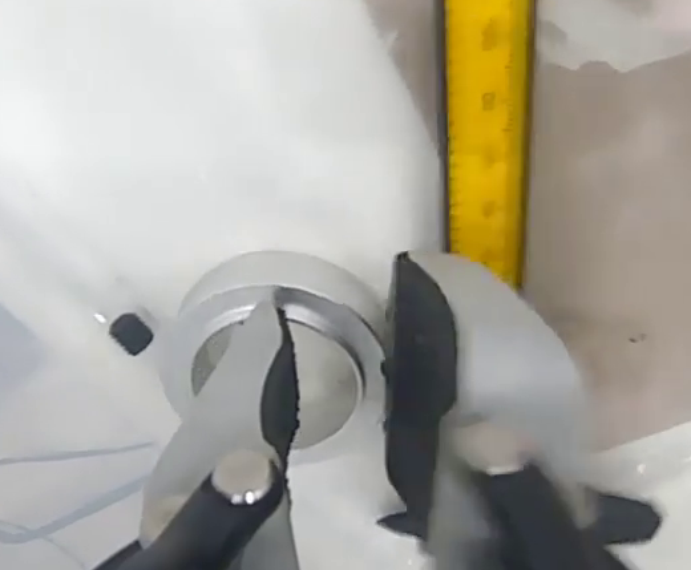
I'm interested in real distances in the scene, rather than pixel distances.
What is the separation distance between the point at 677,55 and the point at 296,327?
83mm

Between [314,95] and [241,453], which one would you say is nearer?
[241,453]

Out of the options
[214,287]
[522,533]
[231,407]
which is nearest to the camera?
[522,533]

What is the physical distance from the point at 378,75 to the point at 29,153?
65 mm

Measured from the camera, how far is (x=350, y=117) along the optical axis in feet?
0.370

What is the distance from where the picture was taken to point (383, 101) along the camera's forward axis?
0.365ft

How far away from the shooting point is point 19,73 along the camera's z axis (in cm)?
11.1

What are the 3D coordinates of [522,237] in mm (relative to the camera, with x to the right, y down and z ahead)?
(33, -9, 119)

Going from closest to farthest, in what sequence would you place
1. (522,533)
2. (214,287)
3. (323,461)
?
(522,533) < (214,287) < (323,461)

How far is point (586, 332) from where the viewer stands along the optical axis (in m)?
0.135

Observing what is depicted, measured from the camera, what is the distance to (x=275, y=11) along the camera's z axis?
104 mm

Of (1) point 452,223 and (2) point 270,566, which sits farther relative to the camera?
(1) point 452,223

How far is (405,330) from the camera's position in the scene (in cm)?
11.4

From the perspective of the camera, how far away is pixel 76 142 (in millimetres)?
117

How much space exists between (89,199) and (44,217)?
1.1cm

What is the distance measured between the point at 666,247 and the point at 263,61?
83 millimetres

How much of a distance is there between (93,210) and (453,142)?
0.069 metres

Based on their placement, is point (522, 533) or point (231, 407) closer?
point (522, 533)

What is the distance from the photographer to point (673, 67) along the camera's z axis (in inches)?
4.15

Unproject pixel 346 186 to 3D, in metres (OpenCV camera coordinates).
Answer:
(0.000, -0.018, 0.119)

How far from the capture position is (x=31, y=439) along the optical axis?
0.158 m

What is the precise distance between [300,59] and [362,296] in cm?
4.6

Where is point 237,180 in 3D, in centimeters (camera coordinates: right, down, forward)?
(-2.0, -1.9, 12.0)
